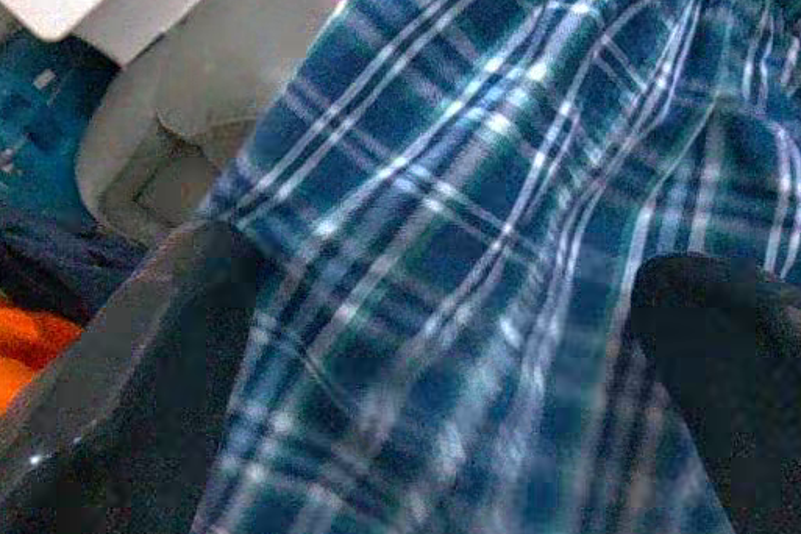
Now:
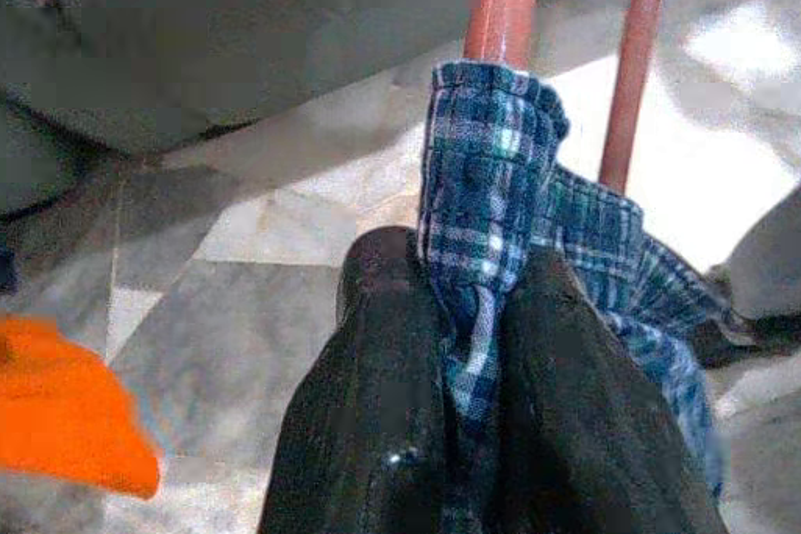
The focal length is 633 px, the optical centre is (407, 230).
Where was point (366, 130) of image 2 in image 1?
hidden
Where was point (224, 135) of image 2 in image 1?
hidden
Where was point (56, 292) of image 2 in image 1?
hidden
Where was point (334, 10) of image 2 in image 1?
hidden
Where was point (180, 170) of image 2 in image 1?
hidden
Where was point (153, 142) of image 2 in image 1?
hidden
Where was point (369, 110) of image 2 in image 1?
hidden
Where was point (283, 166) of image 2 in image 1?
hidden
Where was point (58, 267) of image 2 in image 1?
hidden
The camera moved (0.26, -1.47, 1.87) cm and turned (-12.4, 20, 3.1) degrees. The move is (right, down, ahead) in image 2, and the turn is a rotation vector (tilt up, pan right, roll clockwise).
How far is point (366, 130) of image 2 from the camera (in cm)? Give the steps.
Match in image 1: hidden, so can't triangulate
Depth by eye ~ 101.0 cm
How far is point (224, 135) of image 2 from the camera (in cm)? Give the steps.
Match in image 1: hidden, so can't triangulate
Depth by eye ~ 107.1 cm
